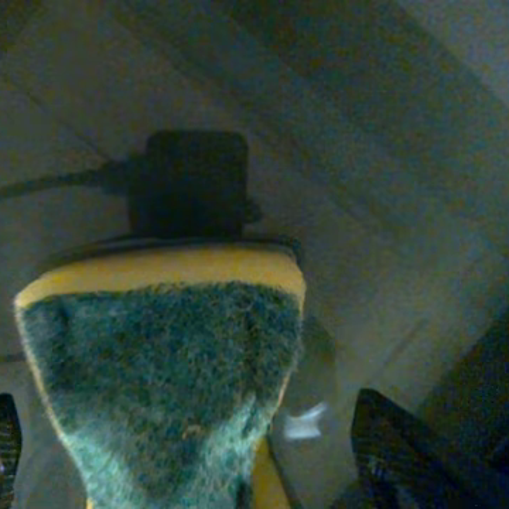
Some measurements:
1. How far is it from the fingertips to the sponge near [161, 327]? Answer in a sentence.
From the end effector fingertips to the sponge near [161, 327] it is 3 cm.
